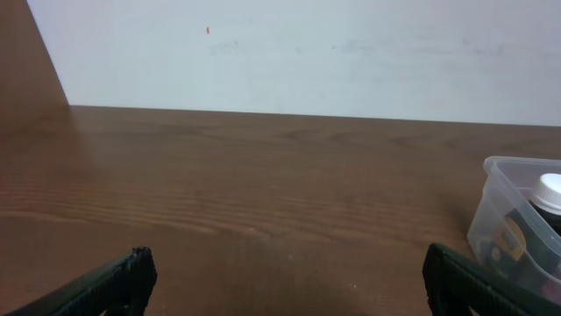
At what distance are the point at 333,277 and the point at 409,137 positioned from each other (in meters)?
0.359

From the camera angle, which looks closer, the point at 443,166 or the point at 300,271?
the point at 300,271

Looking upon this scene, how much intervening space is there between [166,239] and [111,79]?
1.555ft

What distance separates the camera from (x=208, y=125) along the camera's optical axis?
57.1cm

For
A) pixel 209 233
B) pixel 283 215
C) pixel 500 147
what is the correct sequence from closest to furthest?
pixel 209 233 < pixel 283 215 < pixel 500 147

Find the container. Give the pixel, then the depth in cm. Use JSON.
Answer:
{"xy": [495, 206], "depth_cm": 26.5}

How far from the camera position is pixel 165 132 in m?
0.546

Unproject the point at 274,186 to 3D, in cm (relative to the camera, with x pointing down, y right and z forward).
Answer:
(3.9, -1.2, 40.2)

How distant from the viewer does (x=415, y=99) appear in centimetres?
58.0

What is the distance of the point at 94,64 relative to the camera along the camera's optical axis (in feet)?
1.996

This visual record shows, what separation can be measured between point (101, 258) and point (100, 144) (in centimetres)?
28.1

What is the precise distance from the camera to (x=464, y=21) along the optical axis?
0.499 metres

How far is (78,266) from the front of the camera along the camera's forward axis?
0.934 feet

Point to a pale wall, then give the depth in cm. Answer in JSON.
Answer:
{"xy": [306, 53], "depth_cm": 55.5}

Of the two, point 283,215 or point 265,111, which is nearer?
point 283,215

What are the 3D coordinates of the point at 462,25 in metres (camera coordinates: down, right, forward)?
(-0.237, 0.320, 0.503)

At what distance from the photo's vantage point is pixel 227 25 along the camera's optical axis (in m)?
0.541

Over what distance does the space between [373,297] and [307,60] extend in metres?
0.441

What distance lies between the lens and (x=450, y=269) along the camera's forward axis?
80mm
